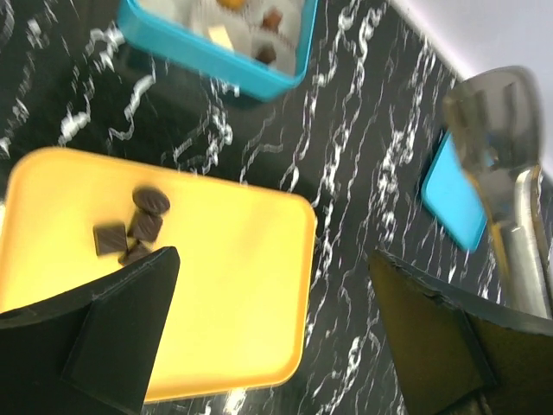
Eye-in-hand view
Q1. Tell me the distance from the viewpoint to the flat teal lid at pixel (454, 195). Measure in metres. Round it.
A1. It's 0.60 m away.

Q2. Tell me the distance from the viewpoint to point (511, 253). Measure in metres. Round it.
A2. It's 0.19 m away.

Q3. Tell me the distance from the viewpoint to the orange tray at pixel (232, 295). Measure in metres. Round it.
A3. It's 0.37 m away.

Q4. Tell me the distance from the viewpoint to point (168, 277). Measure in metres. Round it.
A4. It's 0.14 m away.

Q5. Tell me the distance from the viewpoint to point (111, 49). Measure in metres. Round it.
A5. It's 0.31 m away.

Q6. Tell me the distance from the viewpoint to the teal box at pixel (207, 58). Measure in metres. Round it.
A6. It's 0.33 m away.

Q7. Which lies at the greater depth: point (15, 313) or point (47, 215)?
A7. Point (47, 215) lies farther out.

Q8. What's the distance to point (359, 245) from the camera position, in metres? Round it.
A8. Around 0.48 m.

